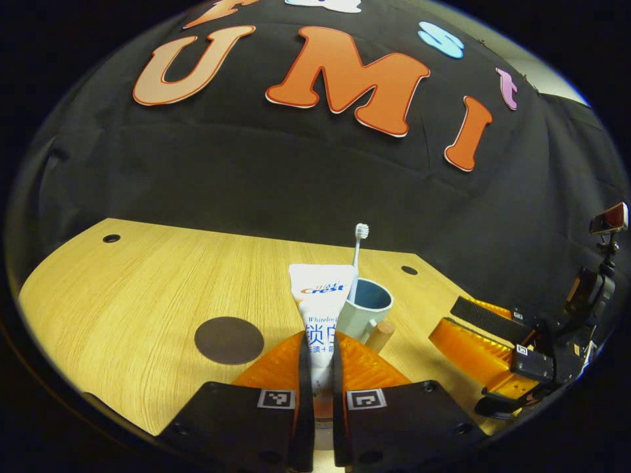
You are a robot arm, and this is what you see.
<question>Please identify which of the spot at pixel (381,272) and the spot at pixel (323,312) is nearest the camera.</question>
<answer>spot at pixel (323,312)</answer>
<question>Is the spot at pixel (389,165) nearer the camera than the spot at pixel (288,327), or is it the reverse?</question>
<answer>spot at pixel (288,327)</answer>
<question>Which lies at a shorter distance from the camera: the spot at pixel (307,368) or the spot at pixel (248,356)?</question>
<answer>spot at pixel (307,368)</answer>
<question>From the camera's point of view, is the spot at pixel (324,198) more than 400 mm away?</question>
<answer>Yes</answer>
